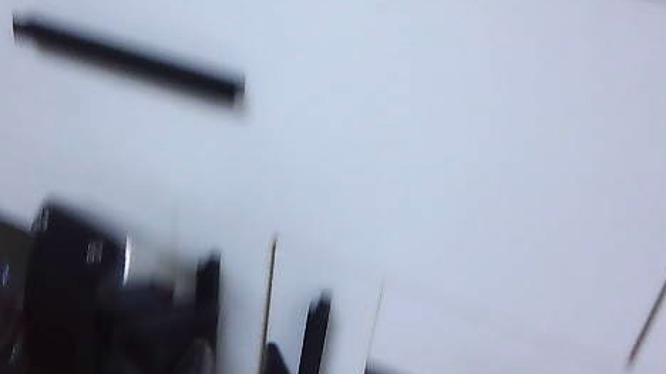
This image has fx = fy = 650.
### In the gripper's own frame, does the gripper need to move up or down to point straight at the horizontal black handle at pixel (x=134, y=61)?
down

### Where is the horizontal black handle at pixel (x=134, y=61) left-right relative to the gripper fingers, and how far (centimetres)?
left: 8.6 cm

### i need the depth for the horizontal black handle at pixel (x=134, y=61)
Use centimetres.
36.7 cm

